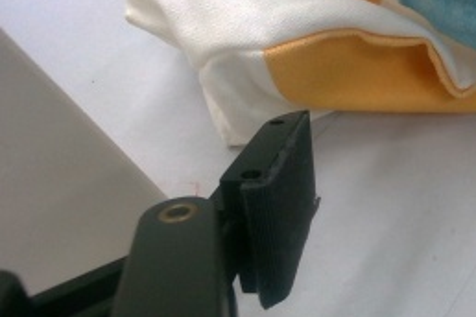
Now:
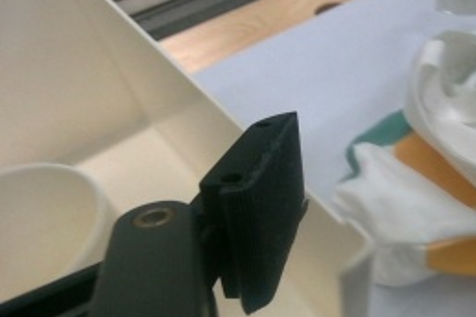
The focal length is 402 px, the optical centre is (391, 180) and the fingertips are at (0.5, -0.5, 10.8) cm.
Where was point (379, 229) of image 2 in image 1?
[185, 32]
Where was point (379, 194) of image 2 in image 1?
out of view
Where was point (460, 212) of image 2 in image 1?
out of view
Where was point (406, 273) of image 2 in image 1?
[256, 114]
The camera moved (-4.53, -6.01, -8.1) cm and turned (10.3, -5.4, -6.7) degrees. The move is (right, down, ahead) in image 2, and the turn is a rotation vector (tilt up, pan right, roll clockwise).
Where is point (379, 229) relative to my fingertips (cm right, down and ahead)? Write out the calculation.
In image 1: (185, 32)
Lens distortion: small
With the camera's turn undone = (185, 32) rotated by (-10.3, 5.4, 6.7) degrees = (252, 95)
Parallax in y = 95 - 229 = -134 px
Pixels from centre = 95 - 180 = -85 px
Depth = (focal length · move down - pixels from centre · move ahead) / parallax = (402 · (-6.01) - (-85) · (-8.1)) / (-134) = (-2416.02 - 688.5) / (-134) = -3104.52 / (-134) = 23.2 cm
Right of the camera = (x - centre x) · depth / focal length = (379 - 391) · 23.2 / 402 = -0.7 cm
Down from the camera = (y - centre y) · depth / focal length = (229 - 180) · 23.2 / 402 = 2.8 cm
From the fingertips = (right, down, depth) - fingertips = (-0.7, 2.8, 23.2) - (0.5, -0.5, 10.8) = (-1.2, 3.3, 12.4) cm
Would closing now pinch that exact spot? no
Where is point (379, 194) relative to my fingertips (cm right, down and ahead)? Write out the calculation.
In image 1: out of view, so can't triangulate
Depth by eye ≈ 23.6 cm
Right of the camera = (x - centre x) · depth / focal length = (379 - 391) · 23.6 / 402 = -0.7 cm
Down from the camera = (y - centre y) · depth / focal length = (194 - 180) · 23.6 / 402 = 0.8 cm
From the fingertips = (right, down, depth) - fingertips = (-0.7, 0.8, 23.6) - (0.5, -0.5, 10.8) = (-1.2, 1.3, 12.8) cm
Would closing now pinch that exact spot? no
